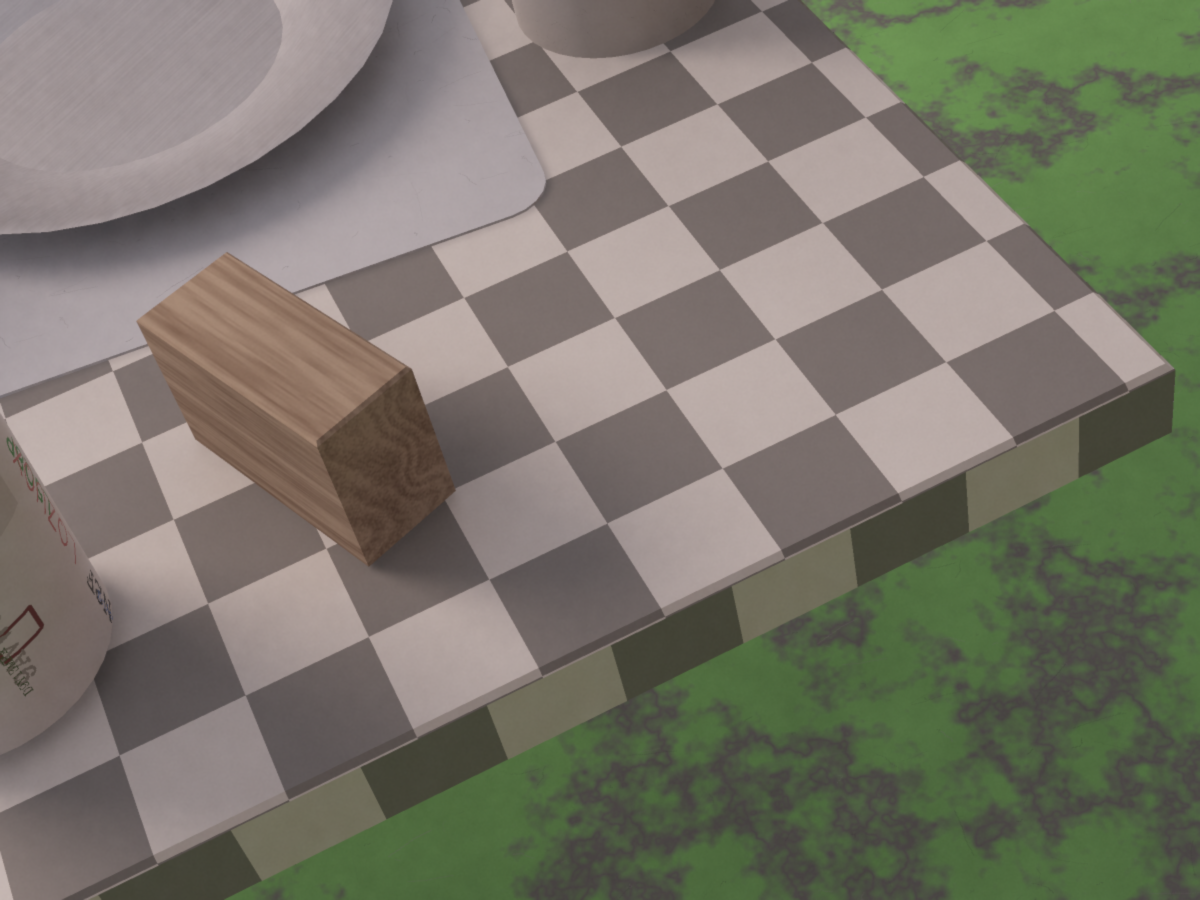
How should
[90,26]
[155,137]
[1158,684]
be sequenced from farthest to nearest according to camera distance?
[1158,684], [90,26], [155,137]

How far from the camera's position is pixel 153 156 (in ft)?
2.109

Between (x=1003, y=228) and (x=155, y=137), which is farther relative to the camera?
(x=155, y=137)

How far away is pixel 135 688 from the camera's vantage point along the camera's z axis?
0.502m

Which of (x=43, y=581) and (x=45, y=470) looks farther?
(x=45, y=470)

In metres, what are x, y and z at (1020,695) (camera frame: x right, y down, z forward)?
(0.266, 0.155, 1.222)

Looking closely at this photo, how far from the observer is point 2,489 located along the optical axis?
45.4cm

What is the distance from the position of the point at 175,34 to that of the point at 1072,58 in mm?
1097

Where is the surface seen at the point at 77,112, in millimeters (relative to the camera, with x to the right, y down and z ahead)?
(-181, -117, 669)

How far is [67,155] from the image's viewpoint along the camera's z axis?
653 mm

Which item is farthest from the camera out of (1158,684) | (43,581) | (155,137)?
(1158,684)

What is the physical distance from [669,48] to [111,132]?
0.192m

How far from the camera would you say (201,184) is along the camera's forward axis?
0.610 meters

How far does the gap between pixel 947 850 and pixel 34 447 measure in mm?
740

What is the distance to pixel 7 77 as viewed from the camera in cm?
69.1

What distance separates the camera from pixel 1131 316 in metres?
1.419

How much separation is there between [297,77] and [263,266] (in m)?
0.081

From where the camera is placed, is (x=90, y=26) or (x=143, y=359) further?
(x=90, y=26)

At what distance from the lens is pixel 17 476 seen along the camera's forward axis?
463mm

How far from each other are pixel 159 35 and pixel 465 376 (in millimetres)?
220

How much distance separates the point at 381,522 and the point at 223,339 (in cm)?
6.4

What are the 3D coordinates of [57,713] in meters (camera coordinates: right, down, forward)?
(-0.138, 0.067, 0.490)

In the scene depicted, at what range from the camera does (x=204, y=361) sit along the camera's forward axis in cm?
50.5
